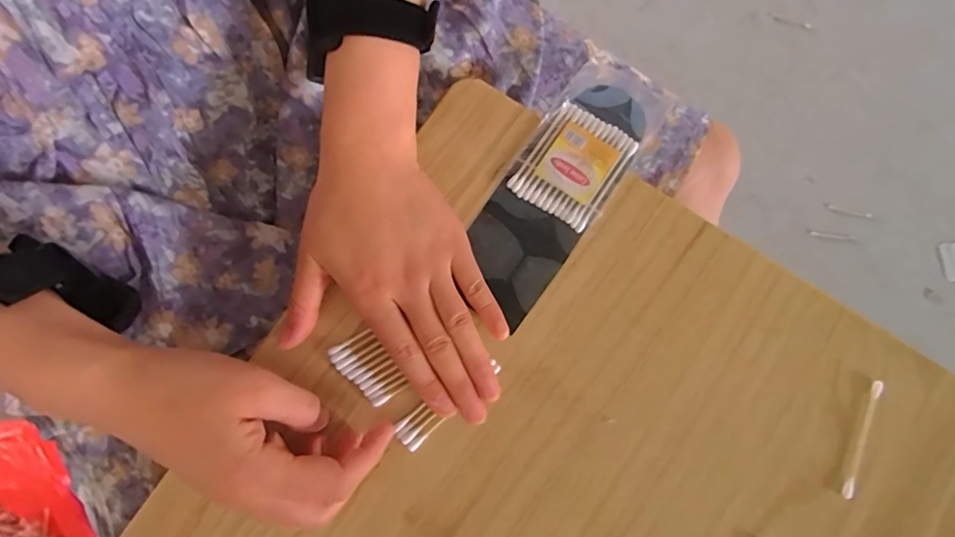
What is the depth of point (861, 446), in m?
0.289
